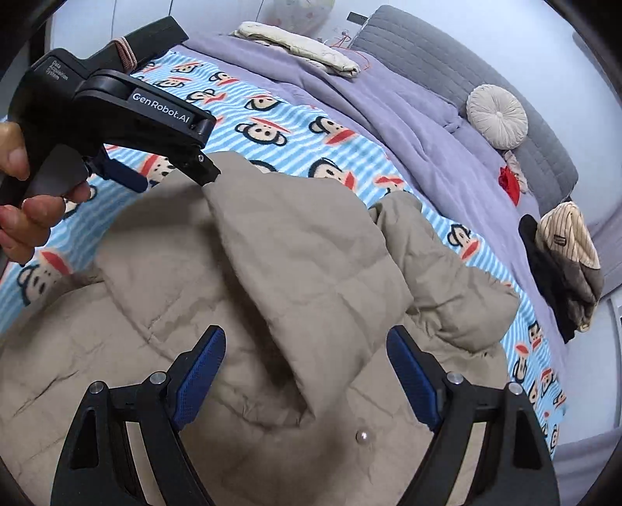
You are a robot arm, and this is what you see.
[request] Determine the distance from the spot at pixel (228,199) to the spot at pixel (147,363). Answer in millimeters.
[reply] 127 millimeters
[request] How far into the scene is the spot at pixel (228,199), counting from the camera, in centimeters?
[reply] 15.7 centimeters
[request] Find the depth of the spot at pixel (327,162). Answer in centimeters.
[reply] 32.0 centimeters
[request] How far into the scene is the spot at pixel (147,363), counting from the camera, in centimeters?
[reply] 12.6 centimeters
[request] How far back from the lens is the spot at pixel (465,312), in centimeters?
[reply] 21.2 centimeters
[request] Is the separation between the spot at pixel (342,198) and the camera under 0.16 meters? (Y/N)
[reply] N
